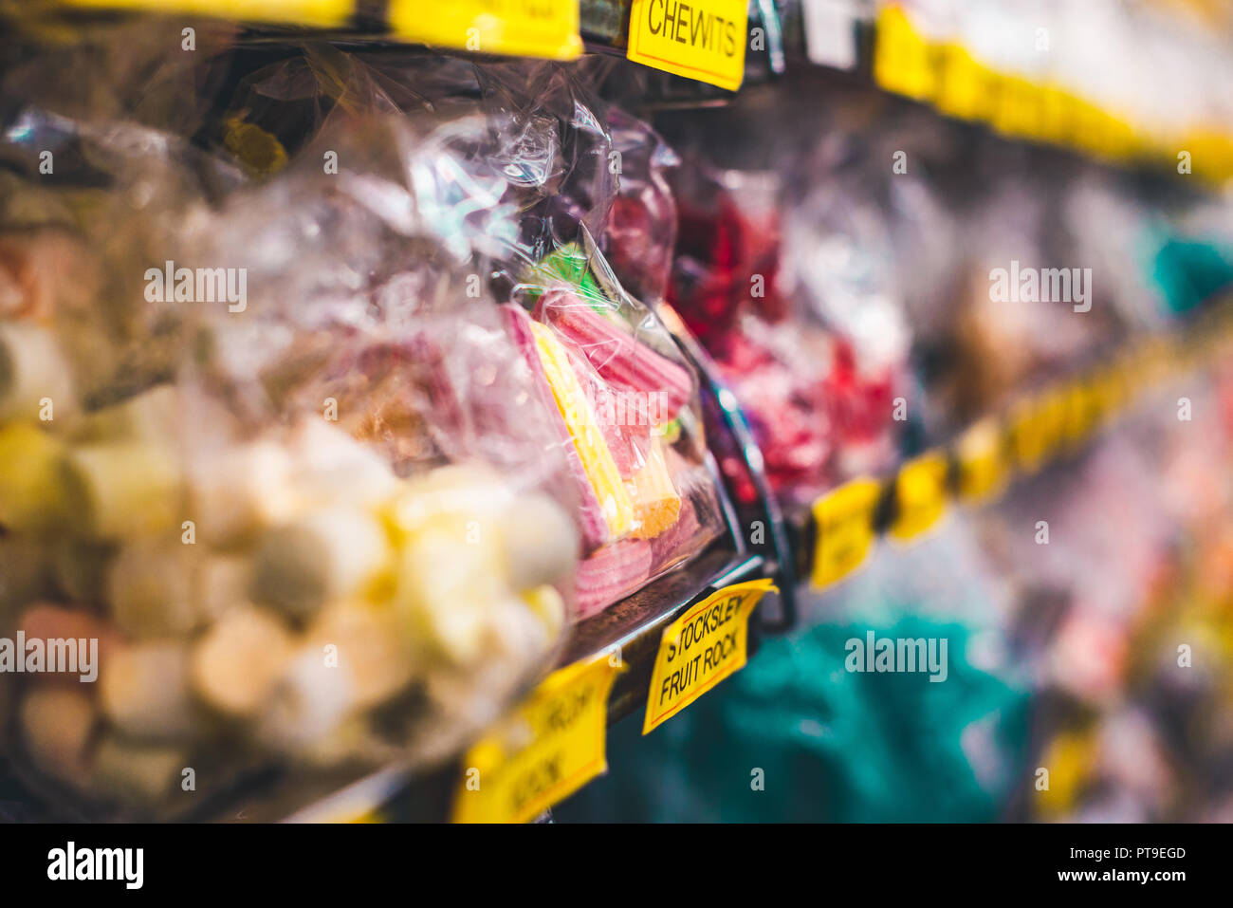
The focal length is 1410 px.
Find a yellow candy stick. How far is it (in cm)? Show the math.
Pixel: (586, 434)
Opposite edges: (537, 323), (628, 532)
Size in pixels = sqrt((628 - 537)^2 + (532 - 323)^2) = 228 px
True size ≈ 7.4 cm
Distance from the camera = focal length * true size / size in pixels = 1410 * 7.4 / 228 = 45.8 cm
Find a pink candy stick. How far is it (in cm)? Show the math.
Pixel: (576, 468)
Opposite edges: (509, 303), (600, 545)
Size in pixels = sqrt((600 - 509)^2 + (545 - 303)^2) = 259 px
True size ≈ 8.1 cm
Distance from the camera = focal length * true size / size in pixels = 1410 * 8.1 / 259 = 44.1 cm
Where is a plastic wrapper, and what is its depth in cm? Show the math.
Pixel: (558, 283)
Opposite edges: (439, 65), (701, 549)
Size in pixels = sqrt((701 - 439)^2 + (549 - 65)^2) = 550 px
True size ≈ 19.3 cm
Distance from the camera = focal length * true size / size in pixels = 1410 * 19.3 / 550 = 49.5 cm
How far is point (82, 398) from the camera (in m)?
0.388
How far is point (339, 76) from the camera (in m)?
0.468
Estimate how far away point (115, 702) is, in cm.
35.1
